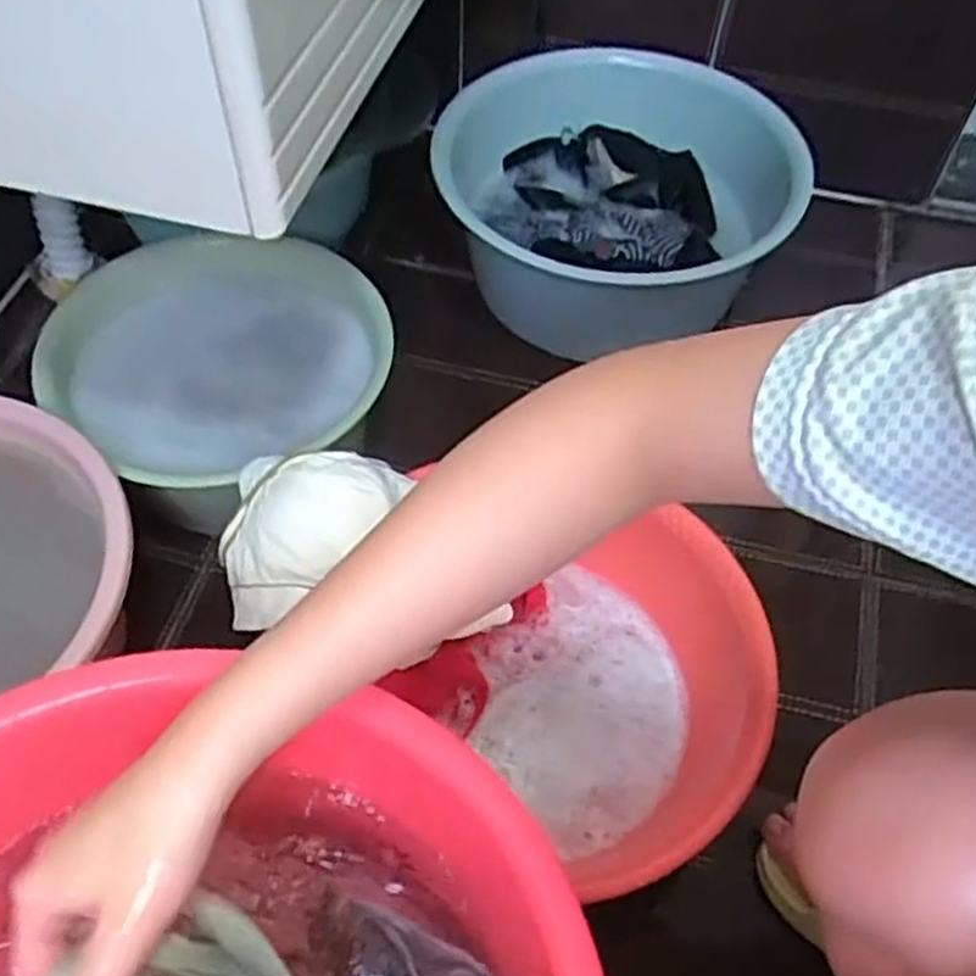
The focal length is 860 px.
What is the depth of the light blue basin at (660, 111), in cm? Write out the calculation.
Opposite edges: (432, 179), (815, 179)
Actual size ≈ 41.4 cm
Apparent size = 815 - 432 = 383 px
Depth = focal length × actual size / apparent size = 860 × 41.4 / 383 = 93.0 cm
